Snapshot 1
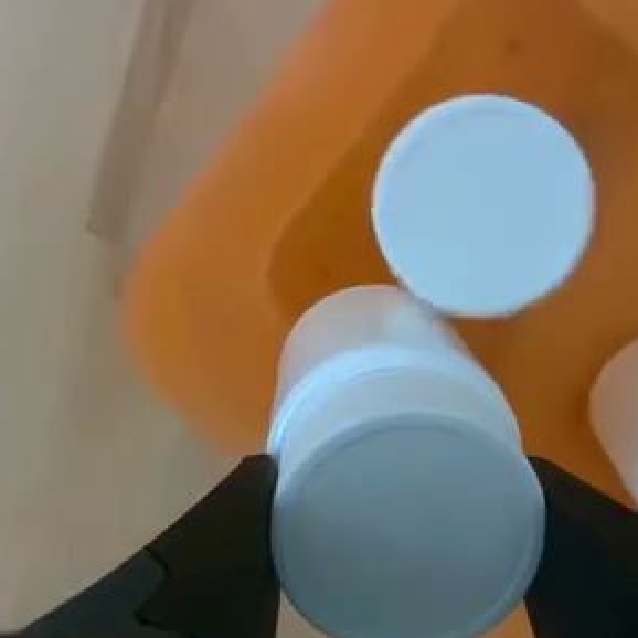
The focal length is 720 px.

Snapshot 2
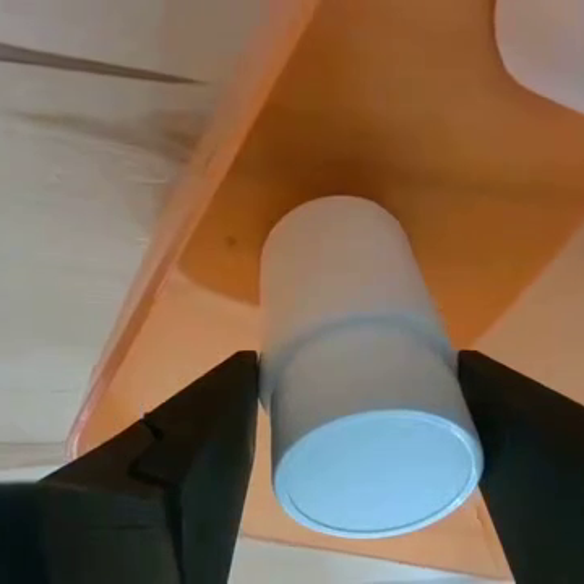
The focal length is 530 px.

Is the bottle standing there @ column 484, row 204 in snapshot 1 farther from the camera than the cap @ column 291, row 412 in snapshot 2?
yes

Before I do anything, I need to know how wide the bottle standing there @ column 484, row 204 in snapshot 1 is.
approx. 3.5 cm

